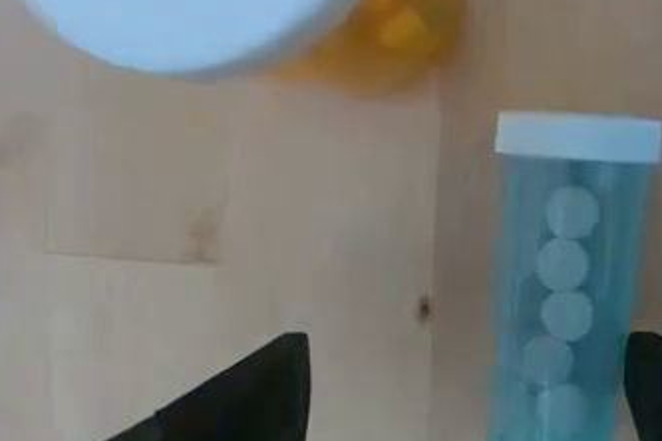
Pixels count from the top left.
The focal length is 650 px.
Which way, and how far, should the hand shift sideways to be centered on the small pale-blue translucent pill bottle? Right 1.5cm
